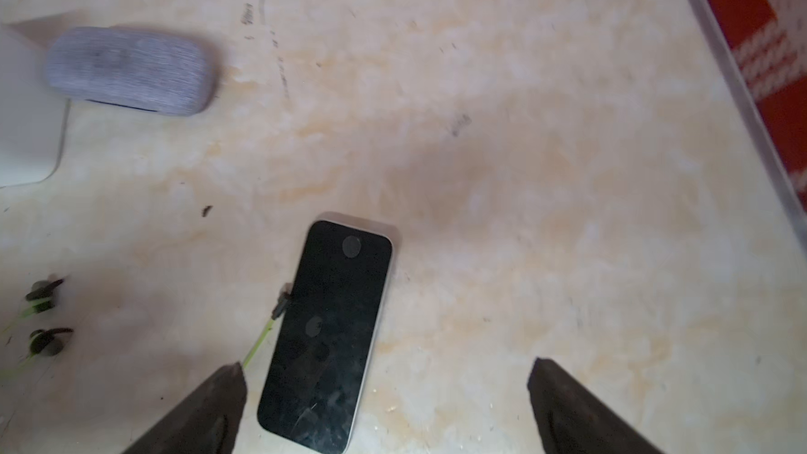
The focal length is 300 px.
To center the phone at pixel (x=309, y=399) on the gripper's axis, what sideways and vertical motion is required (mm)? 55 millimetres left; 121 millimetres down
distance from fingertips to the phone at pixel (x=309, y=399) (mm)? 154 millimetres
